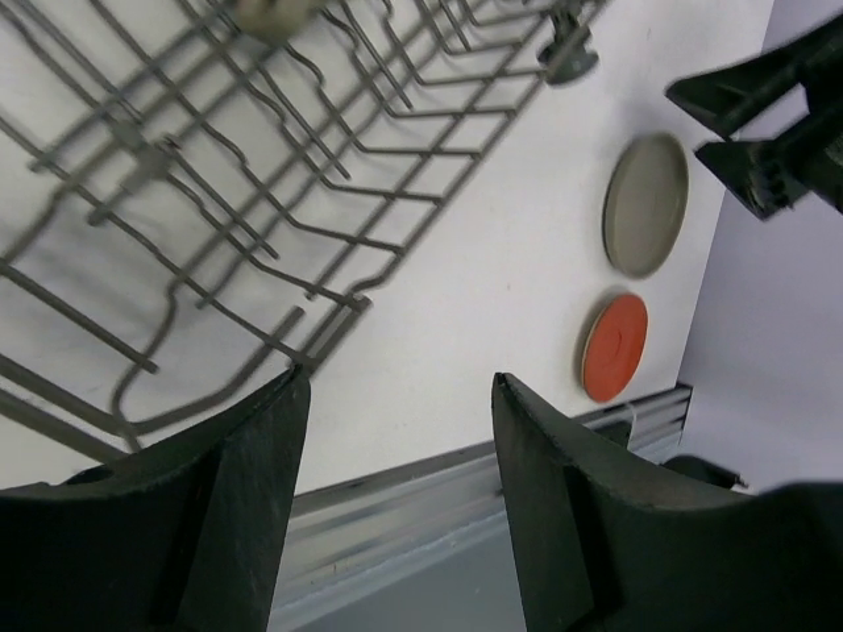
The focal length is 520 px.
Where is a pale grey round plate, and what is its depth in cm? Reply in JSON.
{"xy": [648, 187], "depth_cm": 50.7}
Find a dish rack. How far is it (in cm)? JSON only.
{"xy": [232, 184], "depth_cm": 25.0}
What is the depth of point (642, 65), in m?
0.46
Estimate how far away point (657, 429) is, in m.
0.70
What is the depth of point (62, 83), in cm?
19.9
